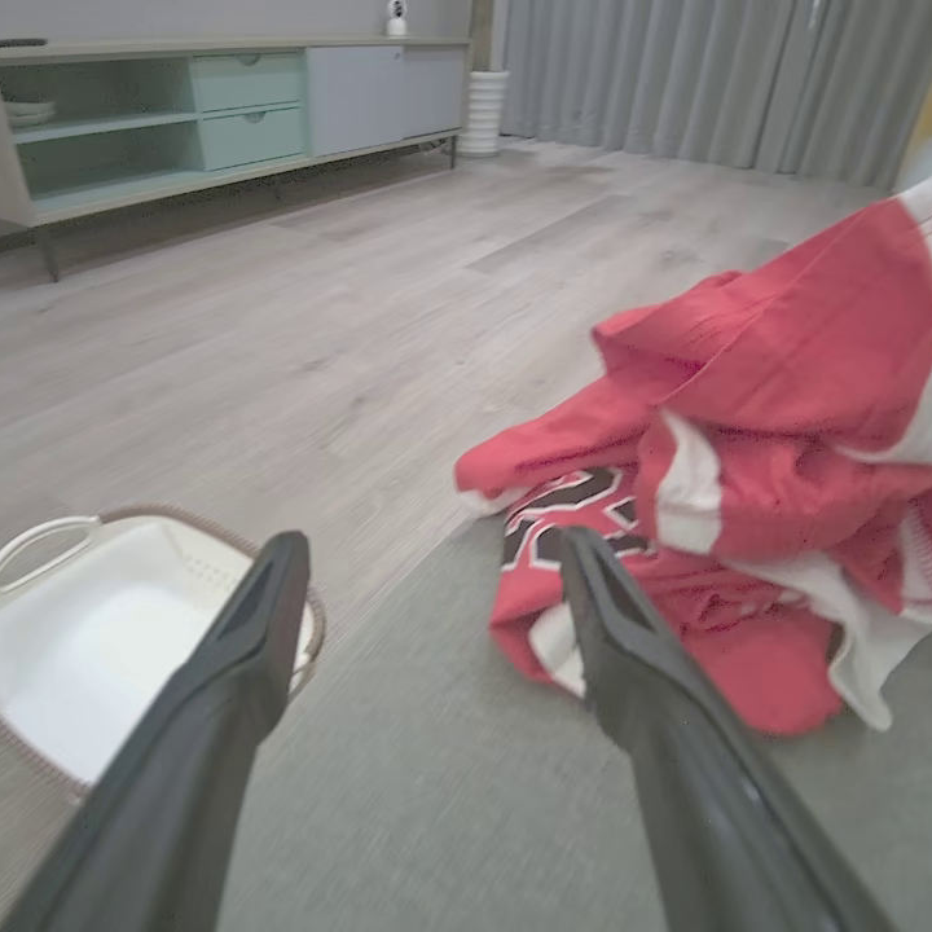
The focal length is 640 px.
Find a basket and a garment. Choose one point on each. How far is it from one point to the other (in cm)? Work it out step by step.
Basket: pixel (95, 633), depth ≈ 59.8 cm
Garment: pixel (766, 480), depth ≈ 19.7 cm
Offset in the image plane ≈ 44.6 cm
Depth offset = 59.8 - 19.7 = 40.1 cm
Distance = √(offset in the image plane² + depth offset²) = √(44.6² + 40.1²) = 60.0 cm
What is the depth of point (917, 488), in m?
0.193
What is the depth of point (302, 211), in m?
2.201
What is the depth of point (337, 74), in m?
2.092
